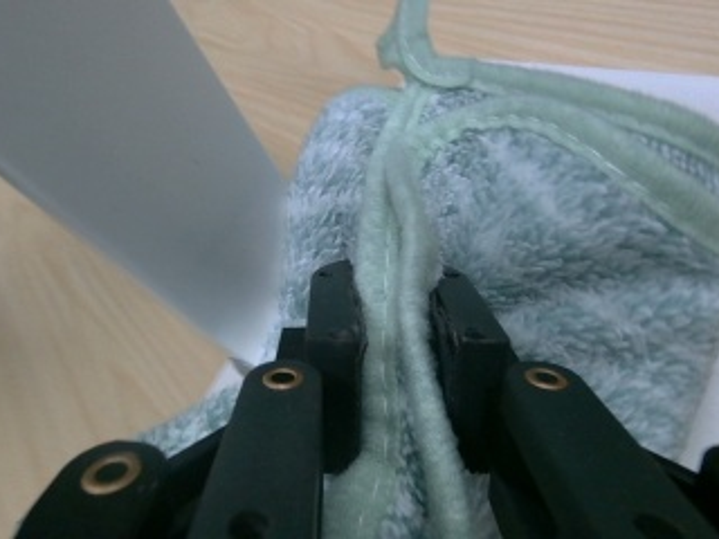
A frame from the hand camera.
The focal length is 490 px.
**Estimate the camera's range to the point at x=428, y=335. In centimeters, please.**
8.9cm

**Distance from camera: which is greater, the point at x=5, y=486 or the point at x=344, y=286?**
The point at x=5, y=486

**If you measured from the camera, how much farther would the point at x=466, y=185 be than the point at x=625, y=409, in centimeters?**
3.3cm

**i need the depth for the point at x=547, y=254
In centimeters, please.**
10.8cm

